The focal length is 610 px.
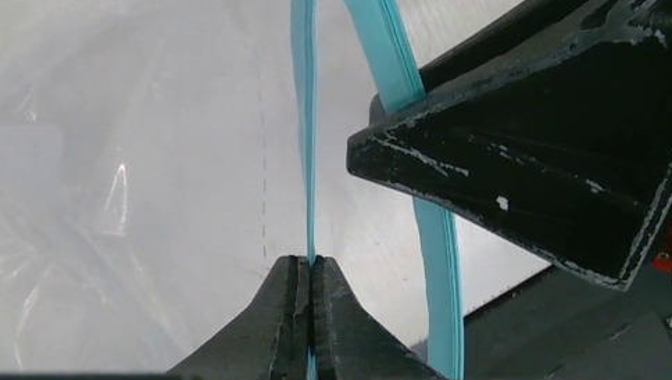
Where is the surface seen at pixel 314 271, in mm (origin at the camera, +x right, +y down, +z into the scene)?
(-5, 18, 130)

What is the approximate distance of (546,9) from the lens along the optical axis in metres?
0.147

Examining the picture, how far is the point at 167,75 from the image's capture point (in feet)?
1.047

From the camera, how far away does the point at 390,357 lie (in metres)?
0.084

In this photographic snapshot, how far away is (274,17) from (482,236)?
0.580ft

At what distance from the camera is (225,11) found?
320mm

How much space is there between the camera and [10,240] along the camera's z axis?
316 millimetres

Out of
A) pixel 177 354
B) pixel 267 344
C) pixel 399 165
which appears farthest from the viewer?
pixel 177 354

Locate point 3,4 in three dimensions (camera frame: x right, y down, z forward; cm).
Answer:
(-16.8, -9.4, 29.9)

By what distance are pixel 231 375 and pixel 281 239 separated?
270 mm

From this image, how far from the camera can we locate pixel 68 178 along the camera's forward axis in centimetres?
31.7

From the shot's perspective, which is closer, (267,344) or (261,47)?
(267,344)

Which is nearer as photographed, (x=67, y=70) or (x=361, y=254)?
(x=67, y=70)

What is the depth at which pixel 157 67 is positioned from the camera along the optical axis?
0.317 meters

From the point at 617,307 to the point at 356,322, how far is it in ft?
1.144

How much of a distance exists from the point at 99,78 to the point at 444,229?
0.226 metres

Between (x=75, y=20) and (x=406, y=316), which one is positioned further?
(x=406, y=316)

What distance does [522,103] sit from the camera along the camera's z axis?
0.427 feet

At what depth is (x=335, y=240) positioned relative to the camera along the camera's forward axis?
350mm

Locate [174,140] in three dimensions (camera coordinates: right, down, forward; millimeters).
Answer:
(-88, -27, 324)

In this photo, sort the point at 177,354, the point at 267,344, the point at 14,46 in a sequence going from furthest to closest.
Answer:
the point at 177,354 → the point at 14,46 → the point at 267,344

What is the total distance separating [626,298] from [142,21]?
34.0 cm

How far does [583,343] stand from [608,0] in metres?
0.322
